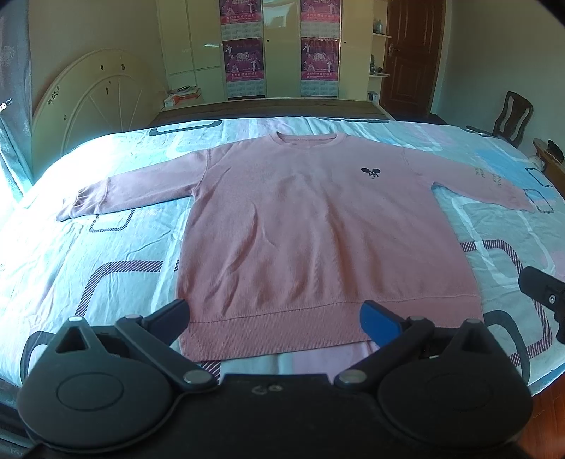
How far is the bed sheet near (88, 254) from me, looking through this camera in m? Tell me briefly.
Roughly 0.407m.
Does this frame include the pink long-sleeved sweatshirt? Return a boolean.
True
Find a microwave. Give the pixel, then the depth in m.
This image doesn't seem to have a microwave in it.
Check whether the camera can see a small black logo. Return a boolean.
True
